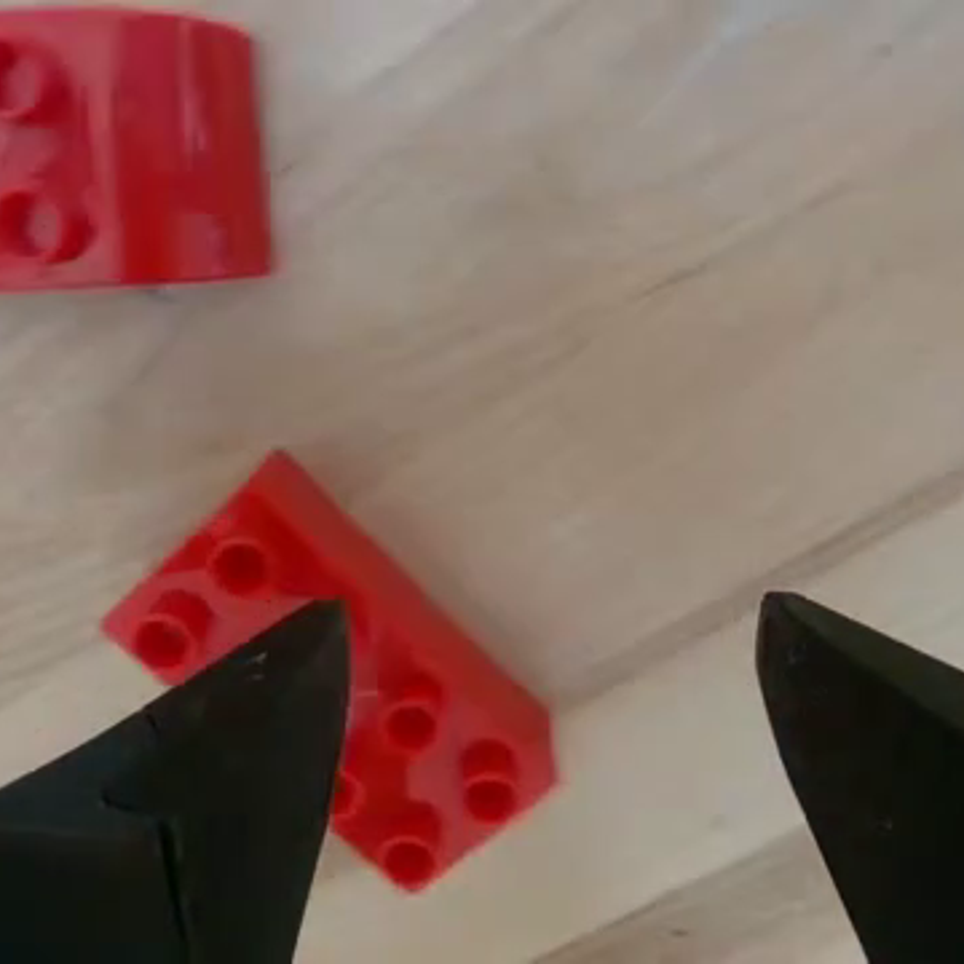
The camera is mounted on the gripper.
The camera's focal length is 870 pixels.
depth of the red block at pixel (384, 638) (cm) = 12.5
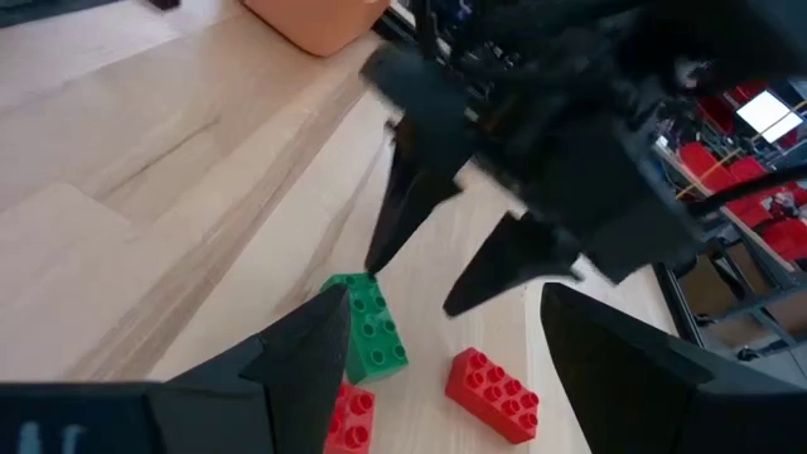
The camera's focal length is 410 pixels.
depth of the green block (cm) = 24.1
